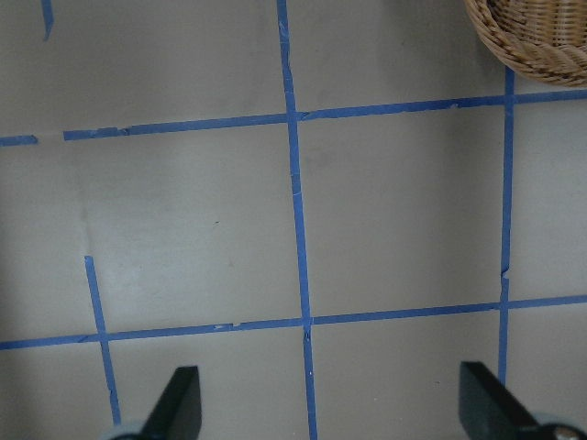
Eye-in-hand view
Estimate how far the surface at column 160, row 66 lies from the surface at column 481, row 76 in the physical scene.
342 mm

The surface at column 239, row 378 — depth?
525 mm

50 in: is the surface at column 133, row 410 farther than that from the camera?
no

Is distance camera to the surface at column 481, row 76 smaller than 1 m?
yes

